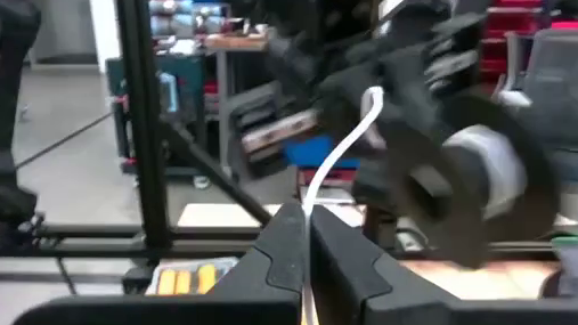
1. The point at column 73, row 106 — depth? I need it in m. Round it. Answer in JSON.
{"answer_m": 4.26}
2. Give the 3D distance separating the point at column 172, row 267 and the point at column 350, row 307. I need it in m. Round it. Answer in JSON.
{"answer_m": 0.51}
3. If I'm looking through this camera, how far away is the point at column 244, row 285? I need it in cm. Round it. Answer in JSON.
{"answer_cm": 6}
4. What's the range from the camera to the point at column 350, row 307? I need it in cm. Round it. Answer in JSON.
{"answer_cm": 7}
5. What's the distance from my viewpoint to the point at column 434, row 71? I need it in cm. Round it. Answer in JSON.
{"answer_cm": 25}
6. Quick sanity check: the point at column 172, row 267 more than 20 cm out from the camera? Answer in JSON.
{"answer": true}
